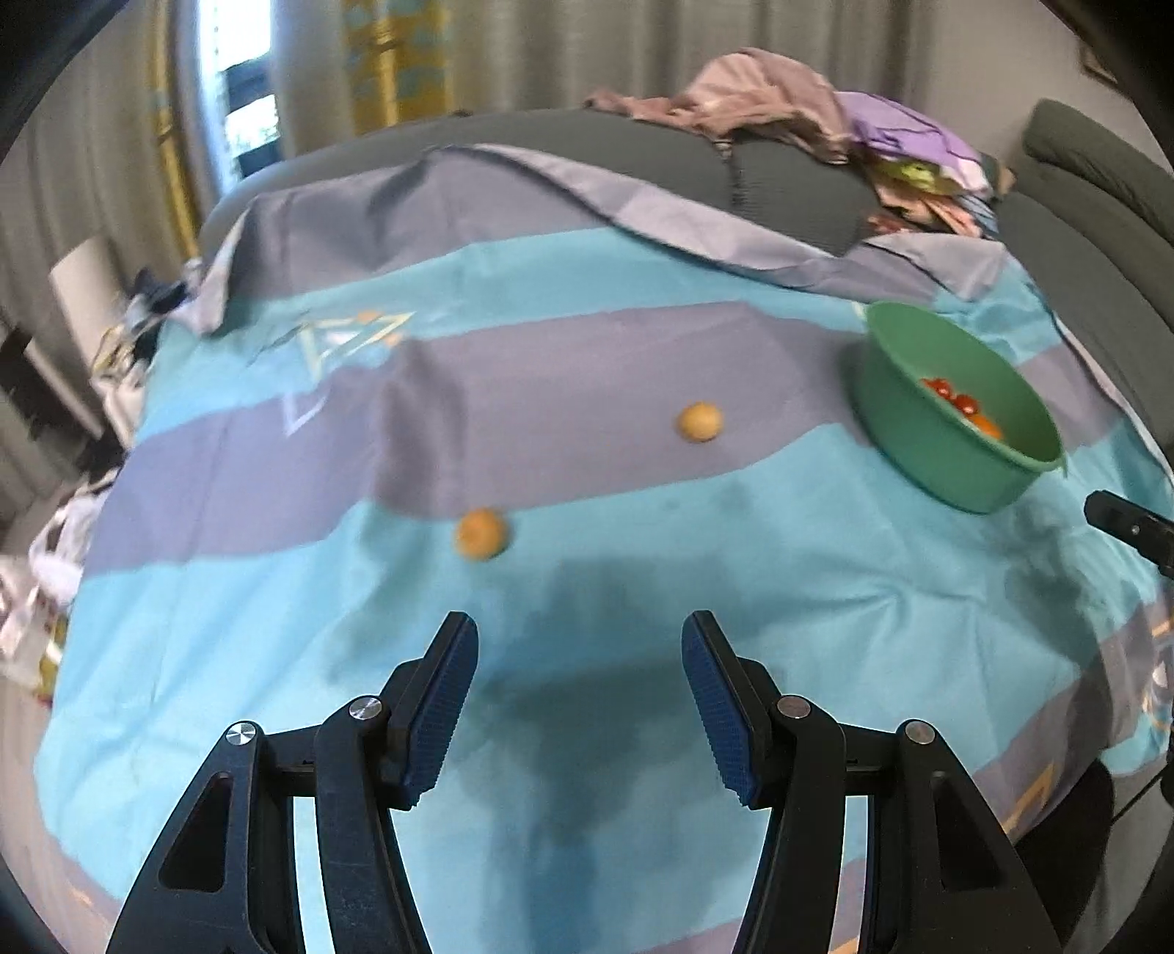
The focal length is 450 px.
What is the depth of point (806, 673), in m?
0.172
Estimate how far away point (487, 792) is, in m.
0.152
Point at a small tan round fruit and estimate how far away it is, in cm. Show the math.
Pixel: (483, 531)
Opposite edges: (454, 534), (508, 534)
Size in the image = 508 - 454 = 54 px
Real size: about 2.8 cm
Distance = focal length * real size / size in the image = 450 * 2.8 / 54 = 23.3 cm
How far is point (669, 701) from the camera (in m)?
0.179
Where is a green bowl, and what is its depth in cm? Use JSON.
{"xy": [972, 472], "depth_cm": 21.7}
